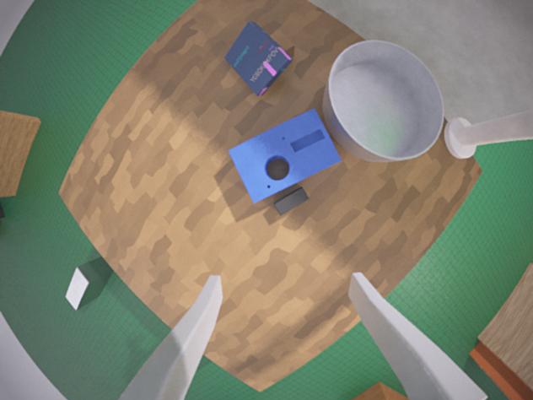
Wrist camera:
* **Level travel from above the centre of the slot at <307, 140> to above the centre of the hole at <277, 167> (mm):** 66 millimetres
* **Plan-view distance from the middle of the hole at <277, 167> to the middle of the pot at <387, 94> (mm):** 222 millimetres
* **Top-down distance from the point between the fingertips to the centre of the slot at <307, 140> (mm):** 125 millimetres
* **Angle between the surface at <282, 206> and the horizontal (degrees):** 0 degrees
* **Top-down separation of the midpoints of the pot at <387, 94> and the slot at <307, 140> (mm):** 157 millimetres
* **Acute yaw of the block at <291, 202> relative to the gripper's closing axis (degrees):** 31 degrees
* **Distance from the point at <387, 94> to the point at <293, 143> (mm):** 227 millimetres
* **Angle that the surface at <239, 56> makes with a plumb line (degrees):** 50 degrees
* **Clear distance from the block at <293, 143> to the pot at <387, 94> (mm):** 16 millimetres
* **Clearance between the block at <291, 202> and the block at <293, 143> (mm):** 11 millimetres
